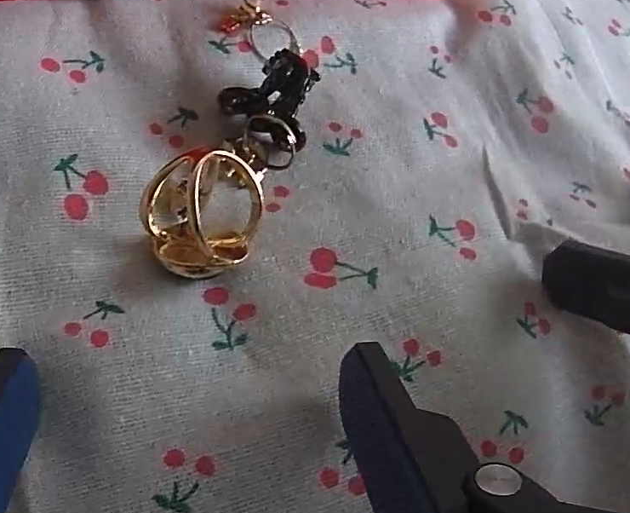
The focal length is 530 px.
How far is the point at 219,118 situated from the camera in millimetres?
164

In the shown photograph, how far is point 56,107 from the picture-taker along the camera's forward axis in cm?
14.7

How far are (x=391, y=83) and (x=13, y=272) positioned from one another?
0.127 m

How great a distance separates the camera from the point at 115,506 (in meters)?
0.108

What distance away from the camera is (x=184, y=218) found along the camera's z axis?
140 mm

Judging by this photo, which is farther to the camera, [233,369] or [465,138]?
[465,138]

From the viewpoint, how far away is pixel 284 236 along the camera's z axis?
0.504ft

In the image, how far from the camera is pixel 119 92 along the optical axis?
15.7cm

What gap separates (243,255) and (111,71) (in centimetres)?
6.6

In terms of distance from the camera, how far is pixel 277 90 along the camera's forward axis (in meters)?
0.157

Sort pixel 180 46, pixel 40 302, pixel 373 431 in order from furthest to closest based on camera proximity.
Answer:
pixel 180 46 > pixel 40 302 > pixel 373 431

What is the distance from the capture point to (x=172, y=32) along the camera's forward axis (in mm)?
173

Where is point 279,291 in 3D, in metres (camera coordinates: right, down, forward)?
(-0.008, 0.008, 0.146)

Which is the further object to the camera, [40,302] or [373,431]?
[40,302]

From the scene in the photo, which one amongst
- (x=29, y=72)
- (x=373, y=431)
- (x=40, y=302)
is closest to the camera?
(x=373, y=431)

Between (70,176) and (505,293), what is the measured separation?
115 mm

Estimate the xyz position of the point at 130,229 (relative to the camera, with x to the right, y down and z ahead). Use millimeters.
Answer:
(-42, -6, 141)

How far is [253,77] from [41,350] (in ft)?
0.321

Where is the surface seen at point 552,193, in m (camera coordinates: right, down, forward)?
(0.076, -0.018, 0.189)

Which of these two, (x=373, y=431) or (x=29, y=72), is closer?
(x=373, y=431)

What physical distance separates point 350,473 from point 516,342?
57 millimetres

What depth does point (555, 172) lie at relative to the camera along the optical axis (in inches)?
7.71

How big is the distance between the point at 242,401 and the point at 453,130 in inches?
4.30
